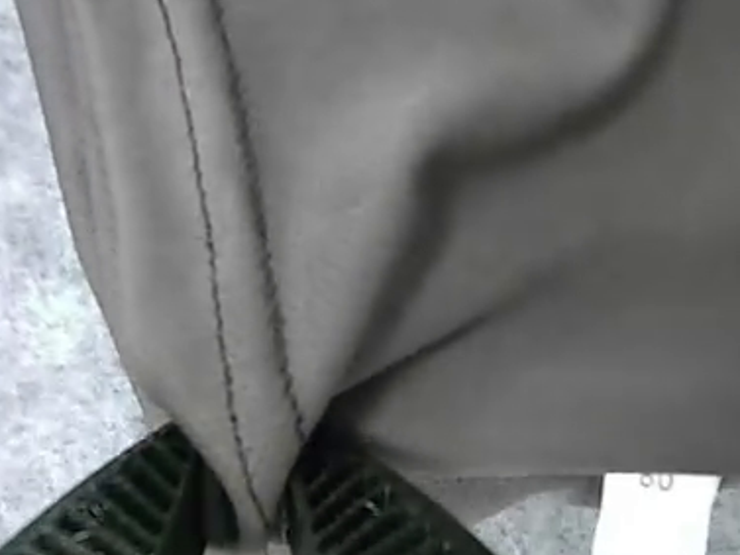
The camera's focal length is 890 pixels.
Q: How far away does the small white label near (658, 522) sit from the point where this was shot (centimetres)?
A: 15.4 centimeters.
Q: Say the depth of the spot at (601, 138). Answer in centimetres.
A: 12.6 centimeters.
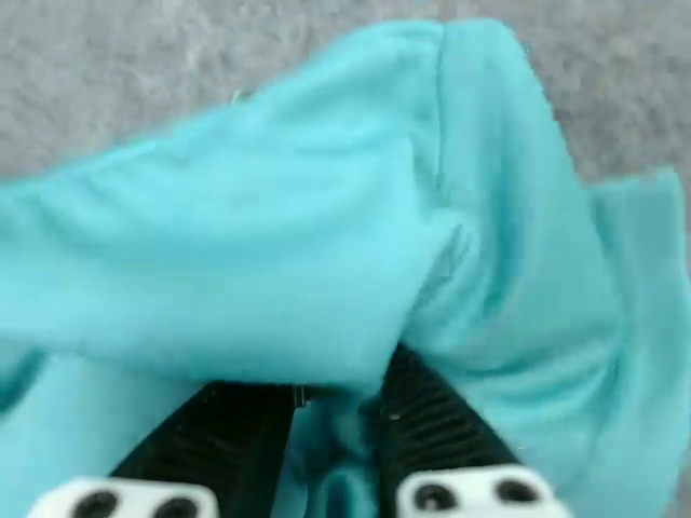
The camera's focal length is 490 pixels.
Q: How far away does the spot at (645, 118) sit from the point where this was shot (centimetres)?
A: 11.4 centimeters.
Q: Say the depth of the spot at (402, 489). Answer in centimetres.
A: 7.4 centimeters.
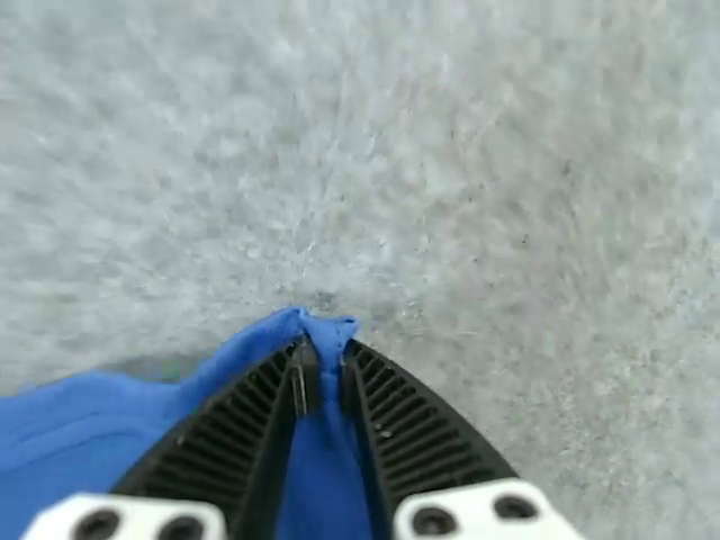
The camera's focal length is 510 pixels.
Q: How far away does the blue shirt near (321, 339) sit from the point where this was shot (centimetres)?
A: 12.2 centimeters.
Q: Say the depth of the spot at (144, 380). Answer in centimetres.
A: 12.1 centimeters.
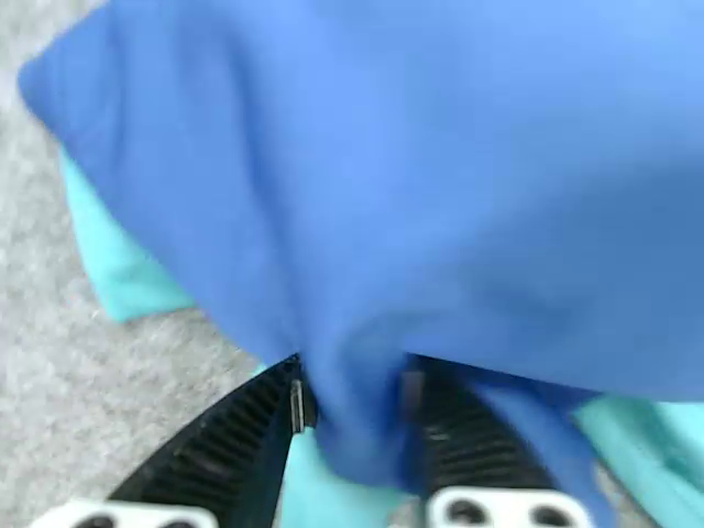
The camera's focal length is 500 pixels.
Q: How far away does the spot at (449, 455) sit from the point where this was shot (centimetres)?
A: 8.7 centimeters.
Q: Say the depth of the teal shirt near (122, 276). Answer in centimetres.
A: 13.5 centimeters.
